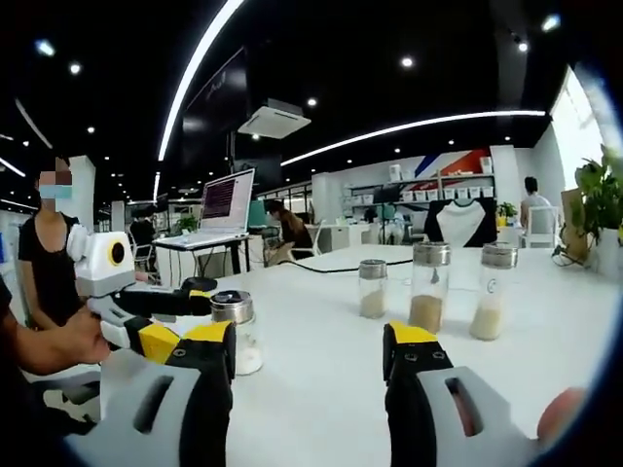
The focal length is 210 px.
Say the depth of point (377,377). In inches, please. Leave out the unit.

4.9

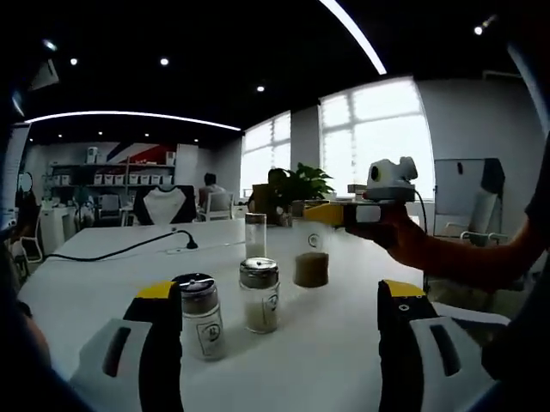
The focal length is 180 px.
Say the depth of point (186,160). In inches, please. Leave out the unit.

179.4

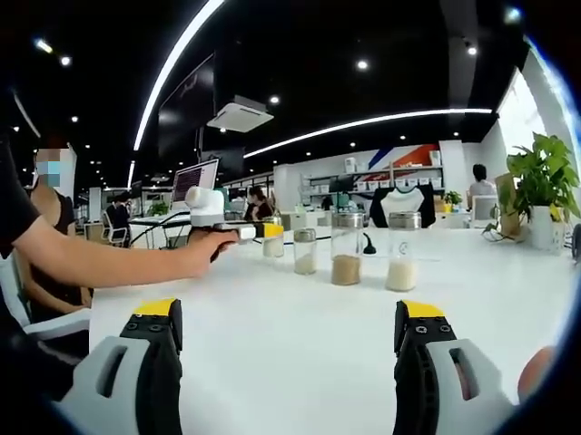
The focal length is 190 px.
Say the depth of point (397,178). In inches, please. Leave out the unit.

167.1

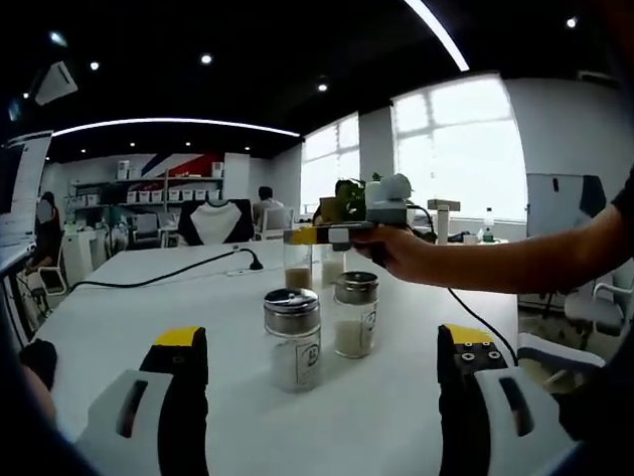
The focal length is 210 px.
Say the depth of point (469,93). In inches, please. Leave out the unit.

61.8

